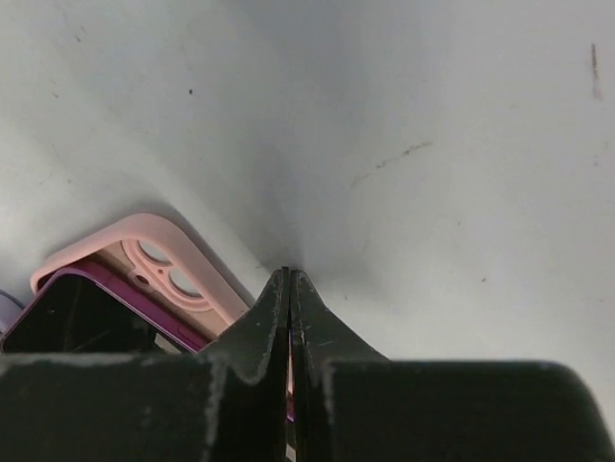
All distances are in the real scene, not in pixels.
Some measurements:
Please determine how far apart point (465, 275) and point (475, 118) are. Tell me briefly.
Answer: 0.051 meters
Need the camera-distance difference: point (98, 162) minus point (301, 35). Tell me briefly.
Answer: 0.033 meters more distance.
Between point (475, 118) and point (602, 385), which is nearer the lens? Answer in a sentence.
Answer: Point (475, 118) is the nearer one.
From where the camera sits, does point (603, 28) lie nearer than point (465, 275)?
Answer: Yes
Next, the distance between point (187, 36) and point (602, 385). Tell me briefly.
Answer: ~0.176 meters
Can you estimate how far point (301, 35) is from point (603, 28)? Tell me briefly.
Answer: About 0.065 meters, straight-line.
What's the z-distance of point (187, 36) from the camera? Tell me briefly.
Answer: About 0.109 meters from the camera.
